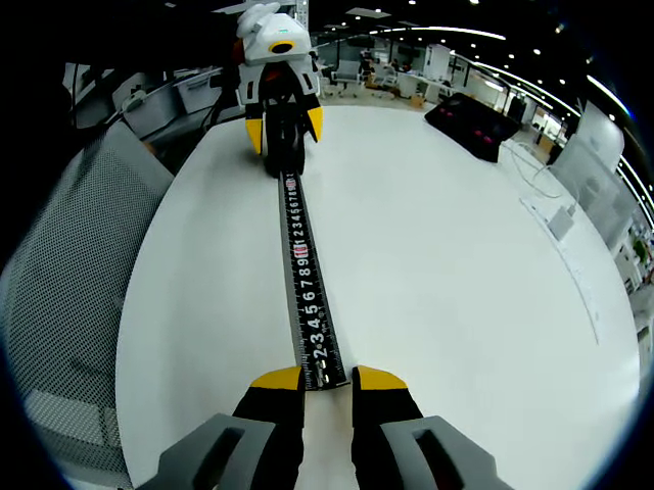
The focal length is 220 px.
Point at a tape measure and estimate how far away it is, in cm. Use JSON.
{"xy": [314, 336], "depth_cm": 13.0}
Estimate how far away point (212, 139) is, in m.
0.36
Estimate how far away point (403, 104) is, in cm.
276.3
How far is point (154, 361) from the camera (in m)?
0.12
